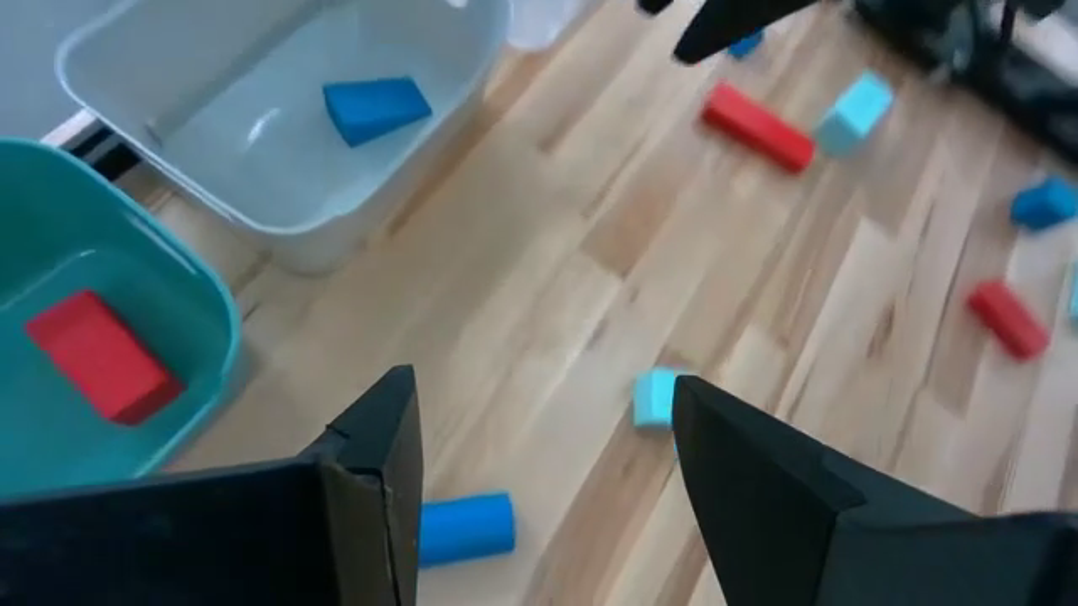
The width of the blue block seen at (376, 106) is three centimetres.
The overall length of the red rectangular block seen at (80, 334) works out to six centimetres.
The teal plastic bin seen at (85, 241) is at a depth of twenty-eight centimetres.
